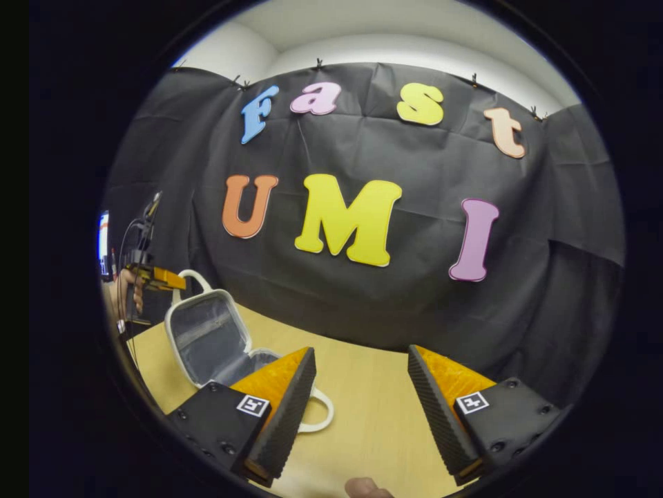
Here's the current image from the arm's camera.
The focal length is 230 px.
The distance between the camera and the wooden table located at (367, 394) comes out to 52.8 centimeters.
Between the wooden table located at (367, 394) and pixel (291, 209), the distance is 76.2 centimeters.
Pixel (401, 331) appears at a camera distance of 74.4 centimeters.
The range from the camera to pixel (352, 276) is 75.9 centimeters.
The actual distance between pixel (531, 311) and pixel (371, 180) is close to 87.6 centimeters.
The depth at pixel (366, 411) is 45.2 centimeters.
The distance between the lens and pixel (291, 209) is 83.9 centimeters.
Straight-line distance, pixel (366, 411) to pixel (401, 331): 37.1 centimeters.
